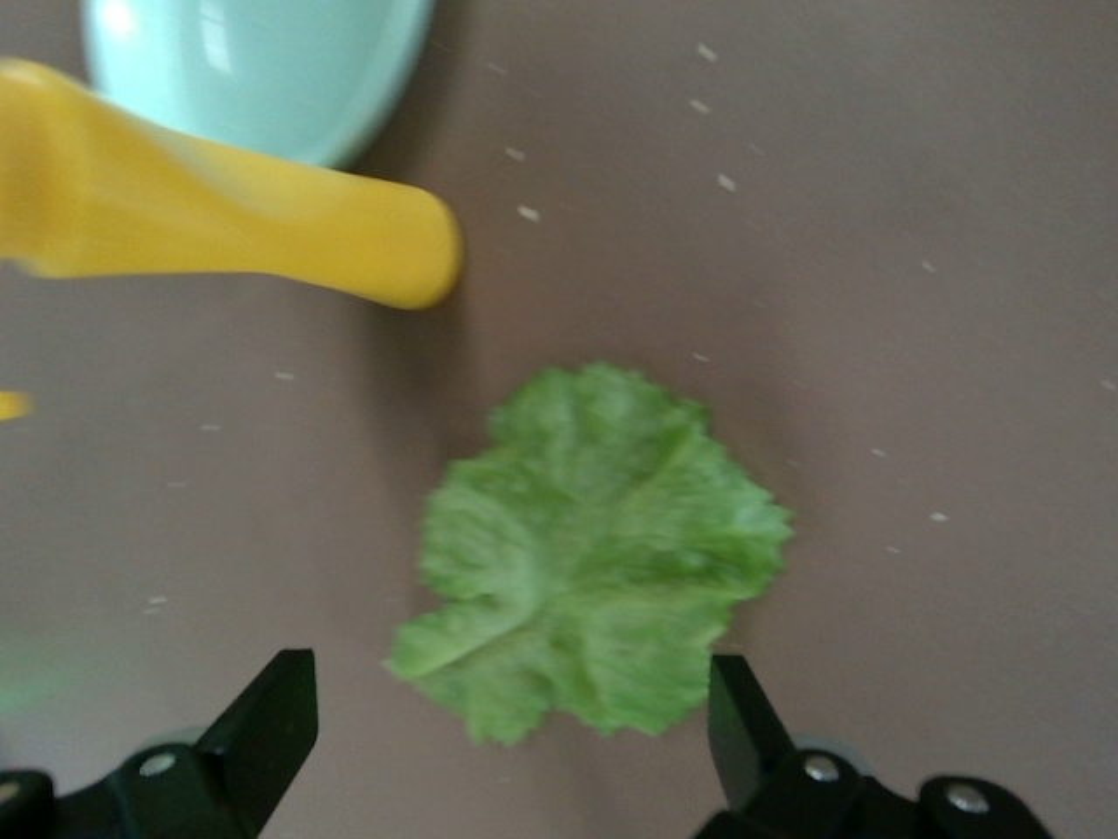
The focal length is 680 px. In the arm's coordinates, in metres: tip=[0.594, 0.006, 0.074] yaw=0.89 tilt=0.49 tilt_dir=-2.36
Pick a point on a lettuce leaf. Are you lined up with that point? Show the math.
Lettuce leaf: pixel (596, 546)
Spot straight below the gripper: (624, 590)
Gap right in the picture ≈ -0.010 m
Gap up in the picture ≈ 0.014 m
Picture right, in the arm's axes = (cos(yaw), sin(yaw)) = (cos(0.89), sin(0.89)) = (0.629, 0.777)
Picture up, in the arm's axes = (-sin(yaw), cos(yaw)) = (-0.777, 0.629)
Move = gap right · picture right + gap up · picture up = -0.010 · (0.629, 0.777) + 0.014 · (-0.777, 0.629) = (-0.017, 0.001) m
New position = tip + move = (0.594, 0.006) + (-0.017, 0.001) = (0.577, 0.007) m
Distance to move = √((-0.017)² + 0.001²) = 0.017 m
Lined up (within 0.02 m)? 0.017 < 0.02, so yes
